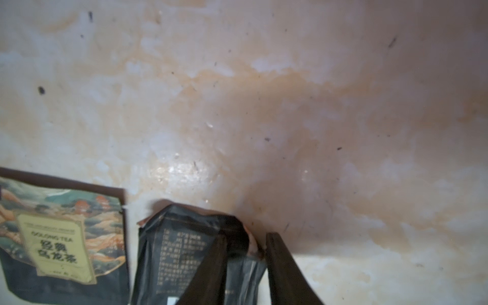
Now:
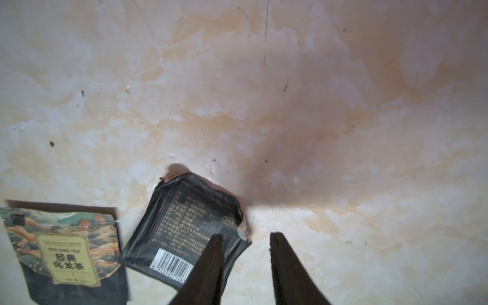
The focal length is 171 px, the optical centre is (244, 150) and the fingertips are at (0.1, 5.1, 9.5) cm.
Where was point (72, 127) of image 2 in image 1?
[71, 69]
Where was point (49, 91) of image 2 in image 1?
[42, 10]
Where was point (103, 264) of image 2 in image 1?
[102, 259]
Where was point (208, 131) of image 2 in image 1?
[266, 98]
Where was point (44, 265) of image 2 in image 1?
[26, 252]
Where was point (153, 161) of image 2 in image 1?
[183, 131]
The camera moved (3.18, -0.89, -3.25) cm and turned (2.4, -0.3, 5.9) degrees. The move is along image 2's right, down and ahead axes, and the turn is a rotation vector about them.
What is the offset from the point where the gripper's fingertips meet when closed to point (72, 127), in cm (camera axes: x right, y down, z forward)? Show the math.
In image 1: (71, 69)
Lens distortion: small
Without the rotation = (71, 69) rotated by (-2.4, 0.3, -5.9) degrees = (69, 96)
Parallax in y = 96 - 127 = -31 px
Pixels from centre = 96 - 150 = -54 px
Depth = (focal length * move down - pixels from centre * move ahead) / parallax = (171 * (-0.89) - (-54) * (-3.25)) / (-31) = (-152.19 - 175.5) / (-31) = -327.69 / (-31) = 10.6 cm
Right of the camera = (x - centre x) * depth / focal length = (72 - 244) * 10.6 / 171 = -10.7 cm
Down from the camera = (y - centre y) * depth / focal length = (127 - 150) * 10.6 / 171 = -1.4 cm
From the fingertips = (right, down, depth) - fingertips = (-10.7, -1.4, 10.6) - (0.1, 5.1, 9.5) = (-10.8, -6.5, 1.1) cm
Is that point where the fingertips would close? no
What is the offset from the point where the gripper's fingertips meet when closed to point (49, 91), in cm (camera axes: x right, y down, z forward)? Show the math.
In image 1: (42, 10)
Lens distortion: small
Without the rotation = (42, 10) rotated by (-2.4, 0.3, -5.9) degrees = (38, 43)
Parallax in y = 43 - 91 = -48 px
Pixels from centre = 43 - 150 = -107 px
Depth = (focal length * move down - pixels from centre * move ahead) / parallax = (171 * (-0.89) - (-107) * (-3.25)) / (-48) = (-152.19 - 347.75) / (-48) = -499.94 / (-48) = 10.4 cm
Right of the camera: about -11.9 cm
Down from the camera: about -3.3 cm
From the fingertips = (right, down, depth) - fingertips = (-11.9, -3.3, 10.4) - (0.1, 5.1, 9.5) = (-12.0, -8.4, 0.9) cm
Is that point where the fingertips would close? no
